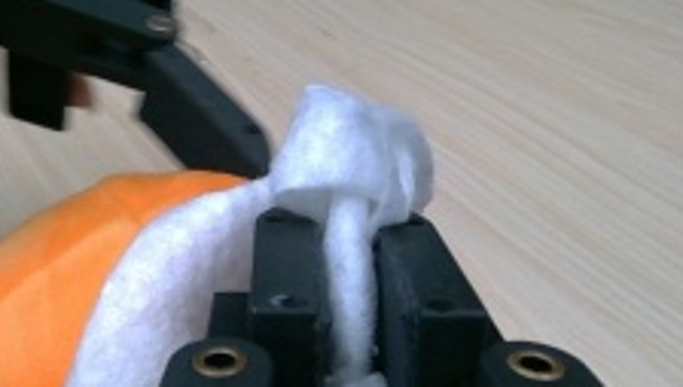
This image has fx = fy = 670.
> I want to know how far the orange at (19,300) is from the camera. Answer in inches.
Roughly 4.1 inches
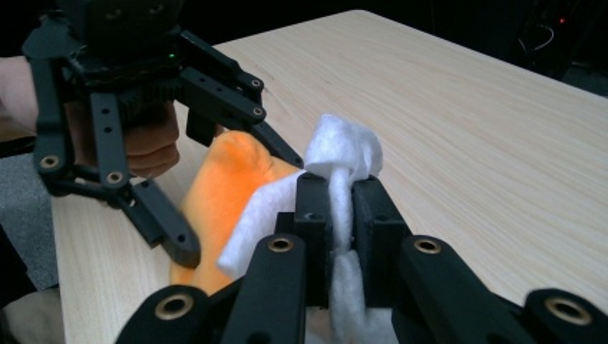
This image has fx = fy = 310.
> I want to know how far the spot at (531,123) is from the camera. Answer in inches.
Roughly 14.0 inches
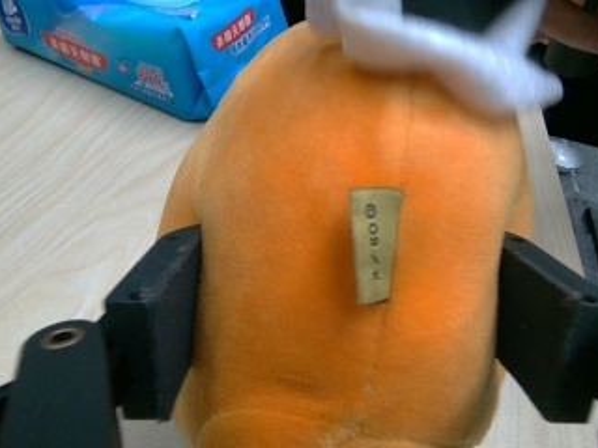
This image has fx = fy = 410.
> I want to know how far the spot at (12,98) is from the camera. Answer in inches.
Roughly 10.9 inches
